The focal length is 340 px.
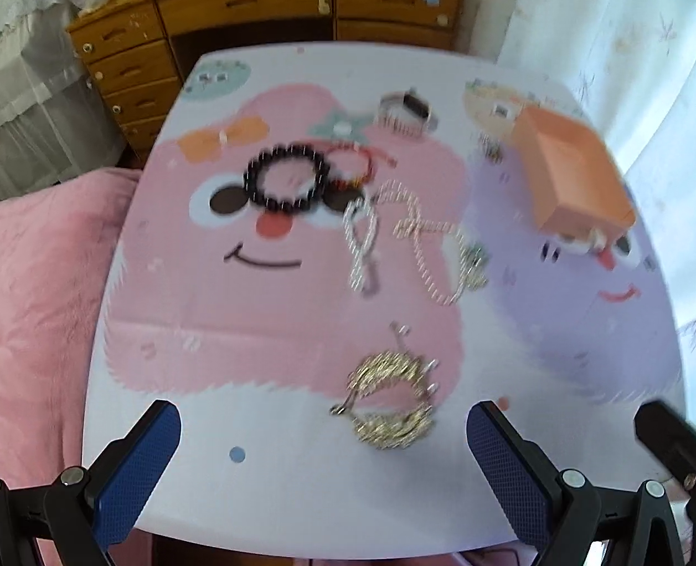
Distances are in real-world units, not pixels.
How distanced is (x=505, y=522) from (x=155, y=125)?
140.8 centimetres

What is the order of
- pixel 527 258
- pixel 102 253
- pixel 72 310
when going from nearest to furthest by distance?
pixel 527 258 < pixel 72 310 < pixel 102 253

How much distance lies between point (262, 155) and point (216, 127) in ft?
0.331

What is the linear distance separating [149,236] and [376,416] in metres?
0.272

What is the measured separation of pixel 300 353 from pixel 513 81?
0.541 metres

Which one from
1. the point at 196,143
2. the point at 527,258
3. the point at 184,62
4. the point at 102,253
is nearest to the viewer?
the point at 527,258

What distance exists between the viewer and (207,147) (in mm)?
351

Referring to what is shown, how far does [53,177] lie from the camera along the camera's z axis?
1.012 m

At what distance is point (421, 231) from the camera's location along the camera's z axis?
30.9 cm

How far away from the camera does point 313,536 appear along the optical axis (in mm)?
201

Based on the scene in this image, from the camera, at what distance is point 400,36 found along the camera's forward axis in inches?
30.78

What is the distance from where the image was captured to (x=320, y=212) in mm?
314

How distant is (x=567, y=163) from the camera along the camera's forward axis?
36.9 centimetres

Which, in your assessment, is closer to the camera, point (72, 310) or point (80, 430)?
point (80, 430)

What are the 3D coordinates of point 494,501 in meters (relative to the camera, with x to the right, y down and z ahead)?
(0.122, 0.170, 0.214)

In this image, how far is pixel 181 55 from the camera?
799mm

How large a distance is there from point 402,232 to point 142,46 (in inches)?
41.21

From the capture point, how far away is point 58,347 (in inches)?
15.26

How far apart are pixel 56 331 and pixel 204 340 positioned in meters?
0.373

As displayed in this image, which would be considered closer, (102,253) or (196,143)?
(196,143)

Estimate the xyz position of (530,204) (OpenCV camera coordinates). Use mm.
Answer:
(203, -90, 334)

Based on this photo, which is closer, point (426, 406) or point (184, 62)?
point (426, 406)

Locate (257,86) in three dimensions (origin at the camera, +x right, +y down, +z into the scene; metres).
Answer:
(-0.118, -0.275, 0.404)
